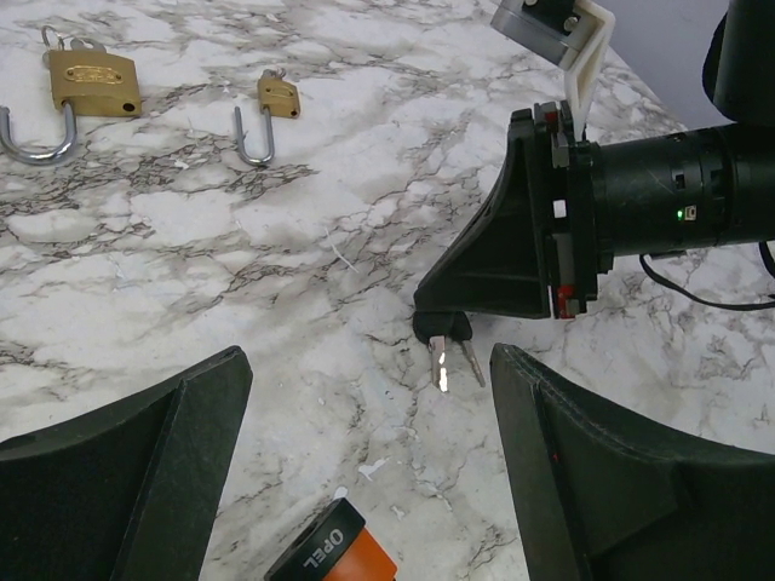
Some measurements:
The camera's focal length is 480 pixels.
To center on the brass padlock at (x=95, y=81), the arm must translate left.
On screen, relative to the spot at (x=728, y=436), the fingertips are higher.
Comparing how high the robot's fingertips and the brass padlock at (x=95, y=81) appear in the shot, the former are lower.
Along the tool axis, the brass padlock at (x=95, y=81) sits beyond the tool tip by 0.212 metres.
